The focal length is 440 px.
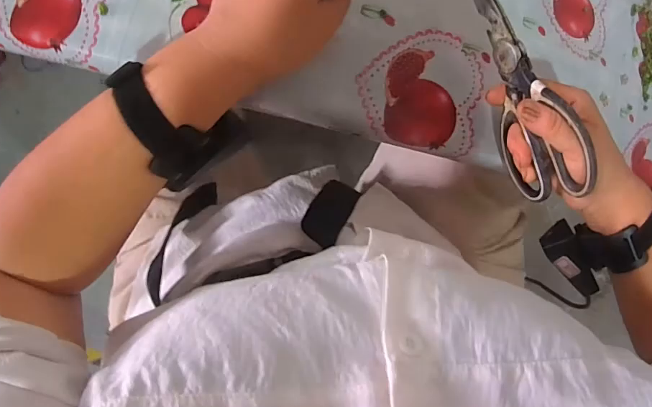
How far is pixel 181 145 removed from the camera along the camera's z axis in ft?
0.818

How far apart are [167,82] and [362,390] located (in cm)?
18.2

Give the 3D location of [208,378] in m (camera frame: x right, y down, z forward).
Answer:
(-0.047, 0.073, 0.165)

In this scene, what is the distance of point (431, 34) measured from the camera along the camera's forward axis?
0.321 metres

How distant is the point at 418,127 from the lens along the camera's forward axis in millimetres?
324

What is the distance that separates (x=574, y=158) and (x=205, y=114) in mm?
242

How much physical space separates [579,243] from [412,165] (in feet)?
0.638

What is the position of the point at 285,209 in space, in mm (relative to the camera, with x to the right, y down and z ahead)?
(-35, 5, 380)

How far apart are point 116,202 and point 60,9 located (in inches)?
6.16

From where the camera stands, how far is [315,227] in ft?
1.034

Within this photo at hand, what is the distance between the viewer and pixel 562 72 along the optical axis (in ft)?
1.168

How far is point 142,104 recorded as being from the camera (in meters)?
0.220

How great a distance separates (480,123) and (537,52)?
96 mm

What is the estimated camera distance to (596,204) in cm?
29.0

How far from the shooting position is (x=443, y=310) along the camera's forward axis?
20.1 cm

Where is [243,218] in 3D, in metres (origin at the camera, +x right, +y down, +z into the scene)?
(-0.072, 0.014, 0.383)

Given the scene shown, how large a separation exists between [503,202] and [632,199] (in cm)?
17.0

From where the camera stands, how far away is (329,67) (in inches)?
12.20
